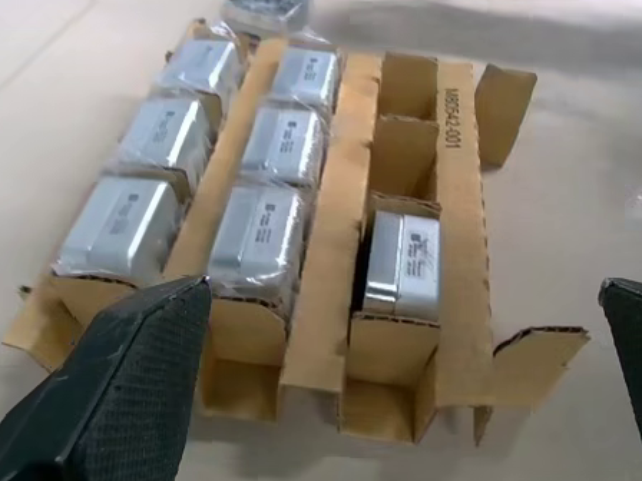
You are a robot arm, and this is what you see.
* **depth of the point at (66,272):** 16 centimetres
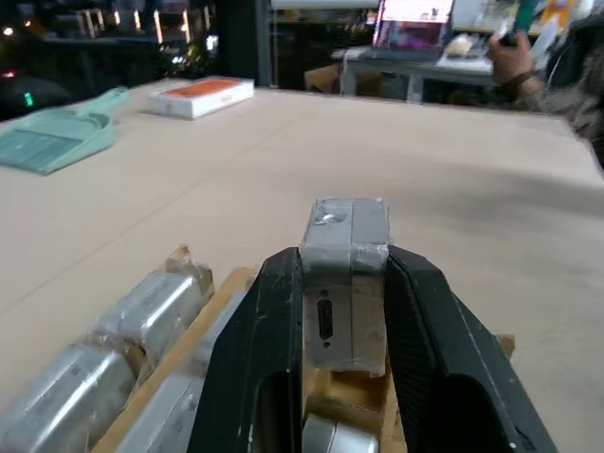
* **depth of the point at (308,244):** 10 centimetres
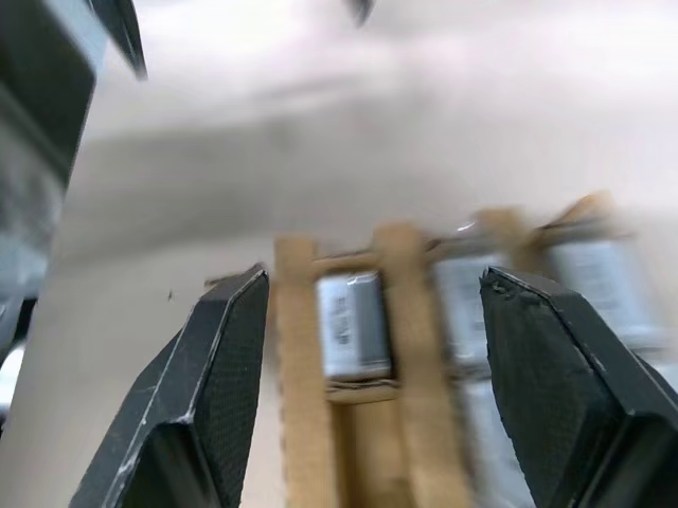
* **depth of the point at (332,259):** 16 centimetres
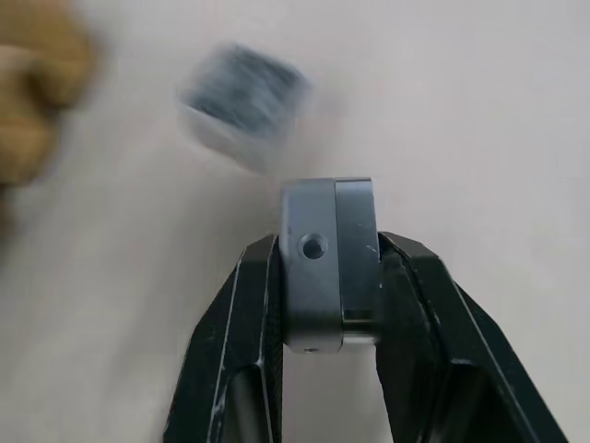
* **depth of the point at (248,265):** 8 centimetres
